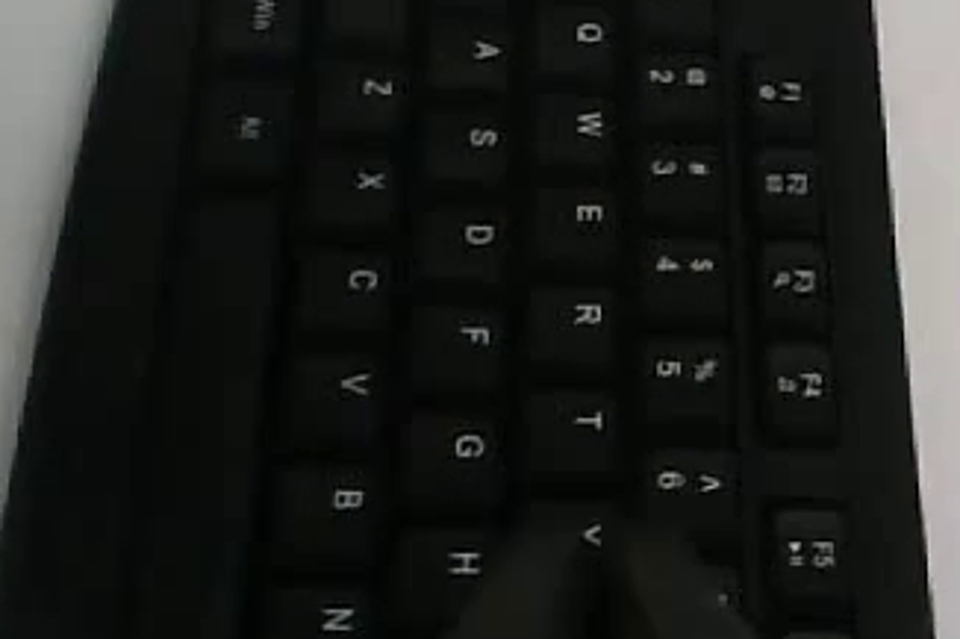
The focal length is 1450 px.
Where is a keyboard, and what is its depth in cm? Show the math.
Pixel: (481, 198)
Endpoints: (19, 440), (902, 356)
Size in pixels = sqrt((902 - 19)**2 + (440 - 356)**2) = 887 px
True size ~ 14.4 cm
Distance from the camera = focal length * true size / size in pixels = 1450 * 14.4 / 887 = 23.5 cm
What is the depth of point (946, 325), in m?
0.27
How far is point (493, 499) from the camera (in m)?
0.23
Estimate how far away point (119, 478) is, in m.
0.23
